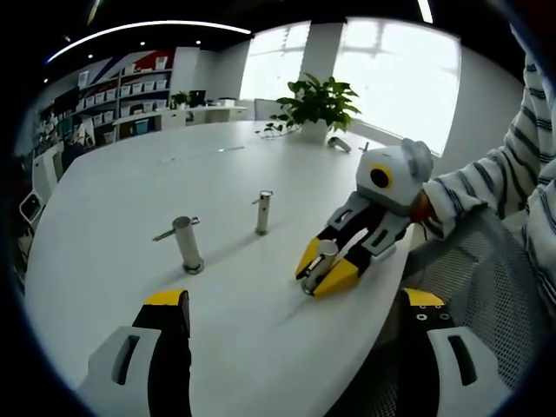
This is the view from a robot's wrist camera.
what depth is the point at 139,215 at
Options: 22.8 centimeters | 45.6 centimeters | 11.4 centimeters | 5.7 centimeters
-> 22.8 centimeters
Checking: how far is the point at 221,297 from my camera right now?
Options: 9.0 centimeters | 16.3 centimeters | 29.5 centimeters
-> 16.3 centimeters
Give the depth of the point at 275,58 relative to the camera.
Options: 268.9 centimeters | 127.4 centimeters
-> 268.9 centimeters
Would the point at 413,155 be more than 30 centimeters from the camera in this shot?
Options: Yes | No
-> No
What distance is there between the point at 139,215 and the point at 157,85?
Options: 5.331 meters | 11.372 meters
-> 5.331 meters
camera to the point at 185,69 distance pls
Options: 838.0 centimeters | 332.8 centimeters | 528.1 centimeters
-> 332.8 centimeters
